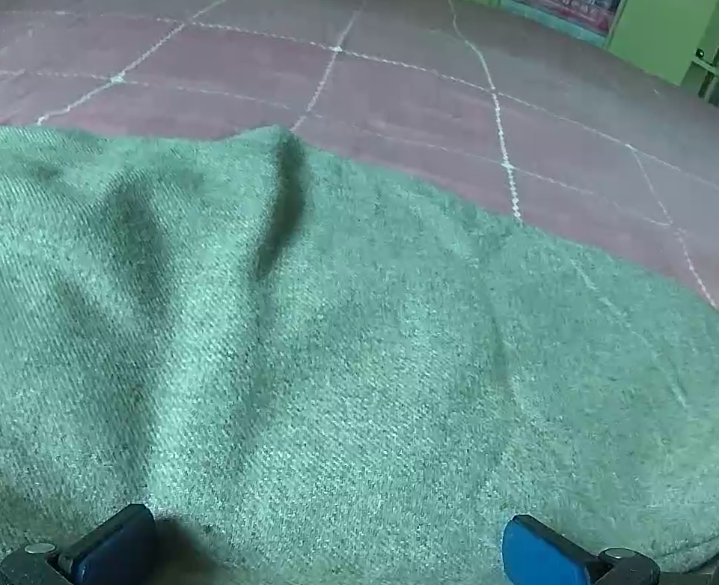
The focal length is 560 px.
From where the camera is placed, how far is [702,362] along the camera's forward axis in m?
0.26

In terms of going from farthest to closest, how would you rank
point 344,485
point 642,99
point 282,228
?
1. point 642,99
2. point 282,228
3. point 344,485

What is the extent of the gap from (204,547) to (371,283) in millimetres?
133

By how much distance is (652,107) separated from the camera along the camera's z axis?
0.79m

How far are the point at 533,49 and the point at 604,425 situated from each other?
80.7 cm

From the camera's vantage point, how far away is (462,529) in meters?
0.15

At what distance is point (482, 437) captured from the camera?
0.18 metres

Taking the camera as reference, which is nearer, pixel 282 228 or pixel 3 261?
pixel 3 261

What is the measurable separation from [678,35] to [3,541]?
2200 mm

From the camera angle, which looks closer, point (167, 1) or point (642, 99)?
point (167, 1)

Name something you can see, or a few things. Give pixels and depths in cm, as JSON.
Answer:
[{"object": "pants", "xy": [258, 356], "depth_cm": 18.6}]

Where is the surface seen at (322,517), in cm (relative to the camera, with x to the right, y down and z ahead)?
(-1.0, 5.9, 14.2)

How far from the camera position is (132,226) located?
0.22m

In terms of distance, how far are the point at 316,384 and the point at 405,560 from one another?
0.217 feet

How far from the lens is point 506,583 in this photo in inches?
5.42

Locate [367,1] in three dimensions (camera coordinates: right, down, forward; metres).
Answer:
(0.018, -0.466, 0.813)

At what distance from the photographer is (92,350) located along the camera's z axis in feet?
0.55

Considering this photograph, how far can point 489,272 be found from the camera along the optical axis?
0.27 meters
